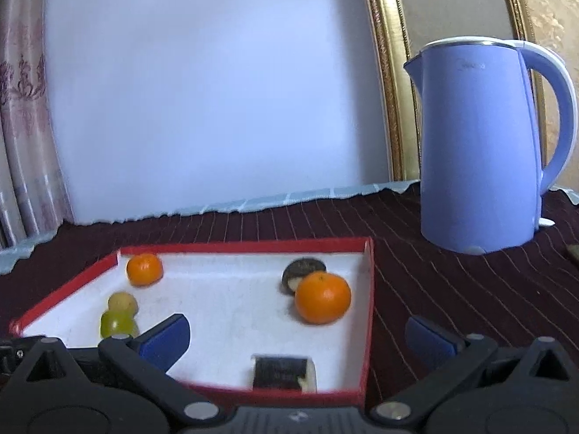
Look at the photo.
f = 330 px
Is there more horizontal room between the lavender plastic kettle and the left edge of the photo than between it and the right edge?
yes
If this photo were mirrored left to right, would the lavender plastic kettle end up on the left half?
yes
